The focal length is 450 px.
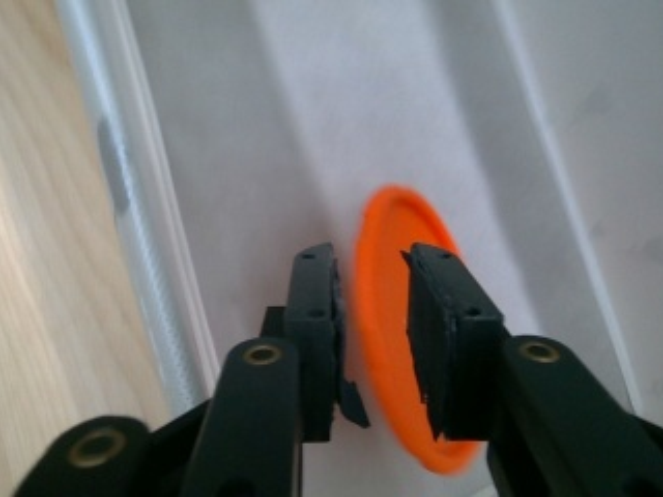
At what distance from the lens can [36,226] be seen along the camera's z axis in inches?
10.00

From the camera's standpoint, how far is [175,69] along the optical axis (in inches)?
10.99

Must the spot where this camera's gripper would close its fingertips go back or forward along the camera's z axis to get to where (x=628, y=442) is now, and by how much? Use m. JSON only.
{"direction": "back", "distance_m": 0.060}

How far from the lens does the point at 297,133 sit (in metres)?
0.29

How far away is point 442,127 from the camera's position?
1.022 feet

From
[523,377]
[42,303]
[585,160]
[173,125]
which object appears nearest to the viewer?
[523,377]

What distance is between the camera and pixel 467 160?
0.31 metres

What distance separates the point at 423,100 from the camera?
0.31m

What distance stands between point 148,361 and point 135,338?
0.049 feet

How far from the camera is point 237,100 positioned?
28.5 centimetres

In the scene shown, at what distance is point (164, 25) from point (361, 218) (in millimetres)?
173

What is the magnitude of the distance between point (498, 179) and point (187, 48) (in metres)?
0.22

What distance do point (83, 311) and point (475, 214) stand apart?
25.3 centimetres

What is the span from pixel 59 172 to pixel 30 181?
0.02 m

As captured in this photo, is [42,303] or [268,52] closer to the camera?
[42,303]

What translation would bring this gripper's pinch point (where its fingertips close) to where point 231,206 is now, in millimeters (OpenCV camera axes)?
(-71, -35, 164)

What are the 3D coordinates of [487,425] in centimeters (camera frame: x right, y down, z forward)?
(2.8, 3.1, 7.9)

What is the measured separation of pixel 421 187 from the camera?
0.996ft

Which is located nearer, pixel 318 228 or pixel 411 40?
pixel 318 228

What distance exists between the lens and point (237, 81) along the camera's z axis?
28.6 centimetres

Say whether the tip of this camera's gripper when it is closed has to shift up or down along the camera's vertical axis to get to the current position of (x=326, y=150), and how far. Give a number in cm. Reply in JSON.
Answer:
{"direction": "up", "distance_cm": 7.3}

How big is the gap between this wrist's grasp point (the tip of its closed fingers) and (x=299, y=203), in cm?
18.0

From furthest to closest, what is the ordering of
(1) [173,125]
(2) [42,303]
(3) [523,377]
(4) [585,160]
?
(4) [585,160], (1) [173,125], (2) [42,303], (3) [523,377]

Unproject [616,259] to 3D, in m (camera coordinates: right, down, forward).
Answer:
(0.197, 0.008, 0.308)

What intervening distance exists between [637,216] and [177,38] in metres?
0.31

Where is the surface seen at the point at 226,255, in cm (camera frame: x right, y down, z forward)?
(-6.3, 0.4, 27.2)

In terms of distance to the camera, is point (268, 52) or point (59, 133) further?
point (268, 52)
